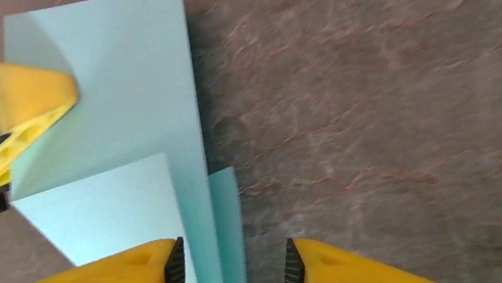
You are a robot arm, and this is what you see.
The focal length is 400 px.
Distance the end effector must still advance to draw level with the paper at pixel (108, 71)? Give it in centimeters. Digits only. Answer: 11.1
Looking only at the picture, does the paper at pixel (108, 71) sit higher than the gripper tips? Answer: Yes
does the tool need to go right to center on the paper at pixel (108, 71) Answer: No
